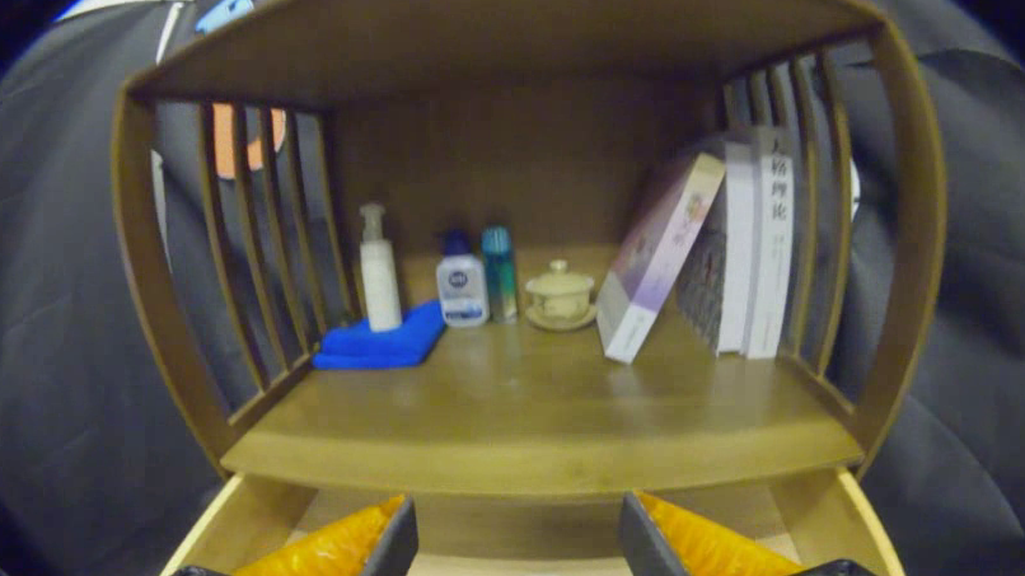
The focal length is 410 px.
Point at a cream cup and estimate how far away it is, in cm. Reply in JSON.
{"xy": [562, 295], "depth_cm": 46.0}
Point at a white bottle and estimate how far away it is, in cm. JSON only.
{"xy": [380, 274], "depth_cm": 49.3}
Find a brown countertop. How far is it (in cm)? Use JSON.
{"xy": [537, 425], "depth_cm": 31.3}
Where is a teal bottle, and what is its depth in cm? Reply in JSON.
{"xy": [499, 271], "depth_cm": 49.9}
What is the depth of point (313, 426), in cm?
32.1
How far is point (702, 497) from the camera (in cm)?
32.9
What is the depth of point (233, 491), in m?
0.26
